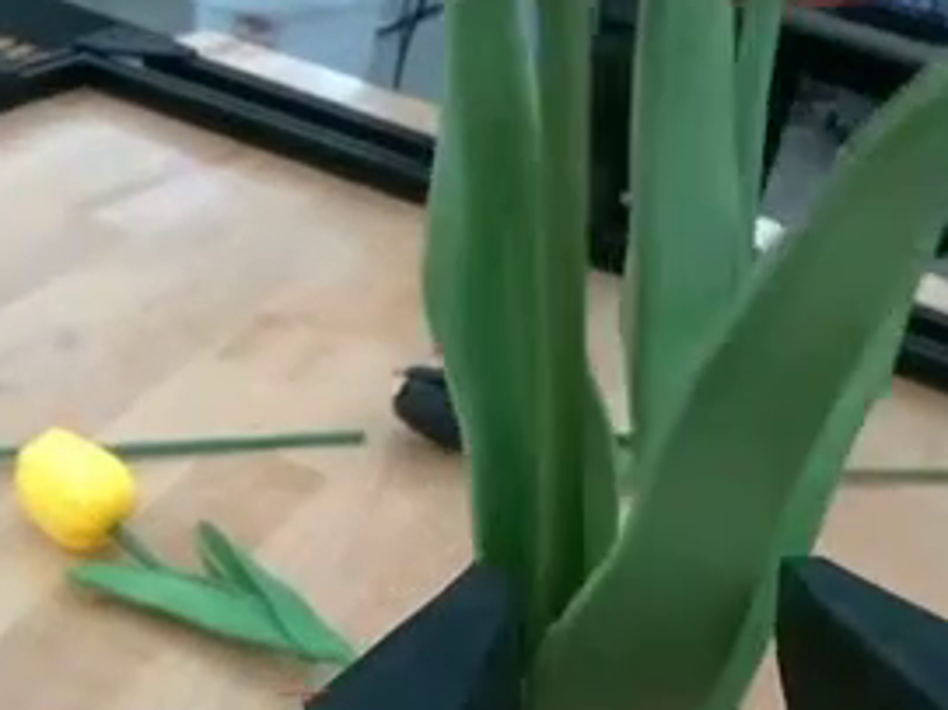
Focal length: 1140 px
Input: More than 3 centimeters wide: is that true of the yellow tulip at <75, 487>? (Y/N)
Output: Y
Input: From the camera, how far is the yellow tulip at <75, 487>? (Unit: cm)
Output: 40.3 centimeters
